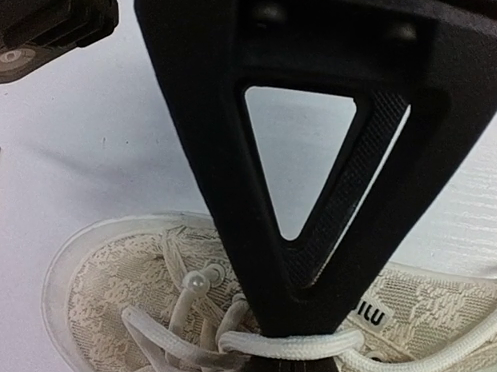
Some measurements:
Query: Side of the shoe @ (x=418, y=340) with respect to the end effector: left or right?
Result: right
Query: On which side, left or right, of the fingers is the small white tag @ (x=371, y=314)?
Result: right
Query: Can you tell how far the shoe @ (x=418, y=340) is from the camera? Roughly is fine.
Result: 76 mm
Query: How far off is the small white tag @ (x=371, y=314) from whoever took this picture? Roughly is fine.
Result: 87 mm
